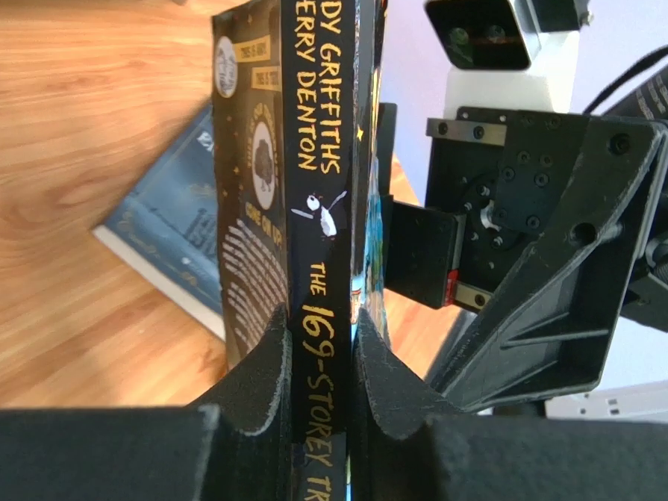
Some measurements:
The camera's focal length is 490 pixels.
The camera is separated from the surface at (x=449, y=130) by 23.3cm.
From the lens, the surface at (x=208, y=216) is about 40.9cm away.
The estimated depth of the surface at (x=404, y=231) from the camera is 25.3cm.
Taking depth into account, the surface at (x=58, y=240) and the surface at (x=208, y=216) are 12.0cm apart.
